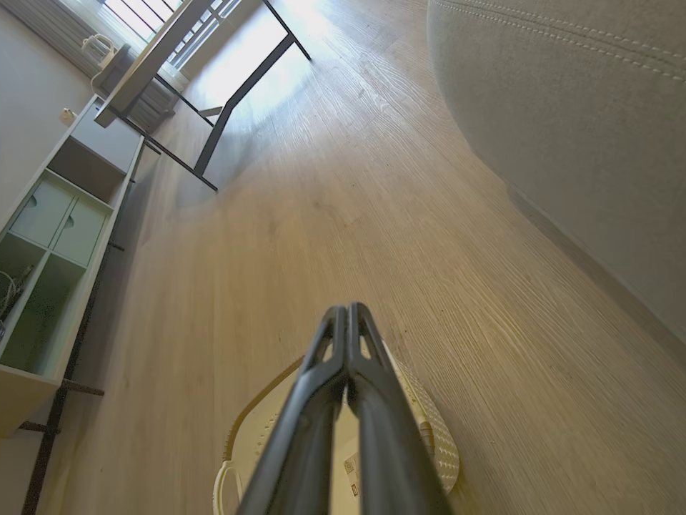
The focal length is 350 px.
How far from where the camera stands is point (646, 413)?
0.369m

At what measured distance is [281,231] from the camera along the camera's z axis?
1018 millimetres

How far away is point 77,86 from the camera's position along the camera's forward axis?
2.651m

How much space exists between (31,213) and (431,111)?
154.5 cm

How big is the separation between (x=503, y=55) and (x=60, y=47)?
3688 millimetres

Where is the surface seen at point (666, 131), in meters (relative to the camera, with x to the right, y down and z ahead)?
(0.159, -0.062, 0.169)

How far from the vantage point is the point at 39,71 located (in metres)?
2.406

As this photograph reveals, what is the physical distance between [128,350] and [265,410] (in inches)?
39.83

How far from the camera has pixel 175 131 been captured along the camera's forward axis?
99.69 inches

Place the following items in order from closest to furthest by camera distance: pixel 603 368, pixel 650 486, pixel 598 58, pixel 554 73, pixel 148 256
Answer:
pixel 598 58, pixel 554 73, pixel 650 486, pixel 603 368, pixel 148 256

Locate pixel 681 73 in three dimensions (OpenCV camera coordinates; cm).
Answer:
(15.7, -8.5, 15.7)

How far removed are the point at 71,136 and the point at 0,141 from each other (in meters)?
0.452

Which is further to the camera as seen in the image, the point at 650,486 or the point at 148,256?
the point at 148,256

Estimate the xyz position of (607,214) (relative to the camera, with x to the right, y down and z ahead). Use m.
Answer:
(0.188, -0.030, 0.248)

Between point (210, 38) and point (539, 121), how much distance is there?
3564 mm

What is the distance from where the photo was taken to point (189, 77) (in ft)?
10.347

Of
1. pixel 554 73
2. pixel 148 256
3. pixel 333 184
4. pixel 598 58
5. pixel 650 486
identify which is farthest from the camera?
pixel 148 256

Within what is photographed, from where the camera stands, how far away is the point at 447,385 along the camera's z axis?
517 mm

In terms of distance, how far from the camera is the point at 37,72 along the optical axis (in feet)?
7.788

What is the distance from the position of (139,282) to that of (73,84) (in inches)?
84.14

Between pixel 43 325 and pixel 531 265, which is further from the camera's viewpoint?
pixel 43 325

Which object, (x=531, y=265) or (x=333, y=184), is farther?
(x=333, y=184)

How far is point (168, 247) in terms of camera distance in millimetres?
1509
